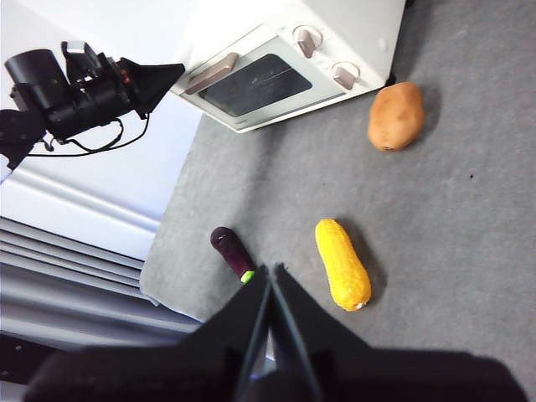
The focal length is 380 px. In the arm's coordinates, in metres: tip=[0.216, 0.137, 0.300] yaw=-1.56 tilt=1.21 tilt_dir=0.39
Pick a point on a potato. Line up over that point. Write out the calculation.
Potato: pixel (397, 110)
Spot straight below the gripper: (530, 400)
Gap right in the image ≈ -0.010 m
Gap up in the image ≈ 0.305 m
Image right, in the arm's axes = (cos(yaw), sin(yaw)) = (cos(-1.56), sin(-1.56)) = (0.011, -1.000)
Image up, in the arm's axes = (-sin(yaw), cos(yaw)) = (1.000, 0.011)
Move = gap right × image right + gap up × image up = -0.010 × (0.011, -1.000) + 0.305 × (1.000, 0.011) = (0.305, 0.013) m
Target = tip + move = (0.216, 0.137) + (0.305, 0.013) = (0.521, 0.150) m
Distance to move = √(0.305² + 0.013²) = 0.305 m
Lined up before moving (within 0.02 m)? 0.305 ≥ 0.02, so no
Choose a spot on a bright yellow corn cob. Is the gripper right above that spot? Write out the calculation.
Bright yellow corn cob: pixel (350, 288)
Spot straight below the gripper: (530, 400)
Gap right in the image ≈ -0.128 m
Gap up in the image ≈ 0.126 m
Image right, in the arm's axes = (cos(yaw), sin(yaw)) = (cos(-1.56), sin(-1.56)) = (0.011, -1.000)
Image up, in the arm's axes = (-sin(yaw), cos(yaw)) = (1.000, 0.011)
Move = gap right × image right + gap up × image up = -0.128 × (0.011, -1.000) + 0.126 × (1.000, 0.011) = (0.125, 0.129) m
Target = tip + move = (0.216, 0.137) + (0.125, 0.129) = (0.341, 0.266) m
Distance to move = √(0.125² + 0.129²) = 0.180 m
Lined up (within 0.02 m)? 0.180 ≥ 0.02, so no
